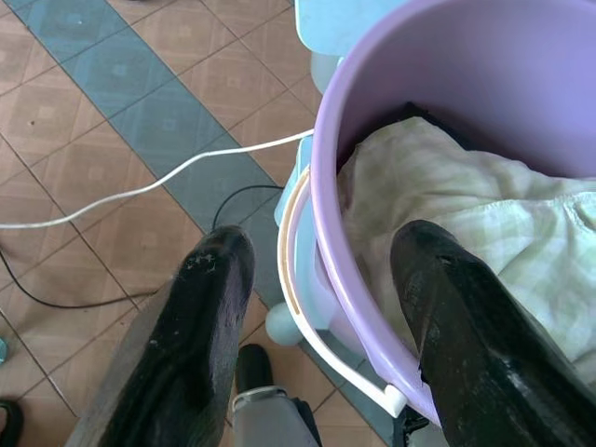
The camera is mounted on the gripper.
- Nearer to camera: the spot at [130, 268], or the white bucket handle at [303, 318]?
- the white bucket handle at [303, 318]
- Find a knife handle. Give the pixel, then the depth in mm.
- I can't answer that: there isn't a knife handle in the photo.
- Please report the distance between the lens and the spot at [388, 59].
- Somewhere near 281 millimetres.
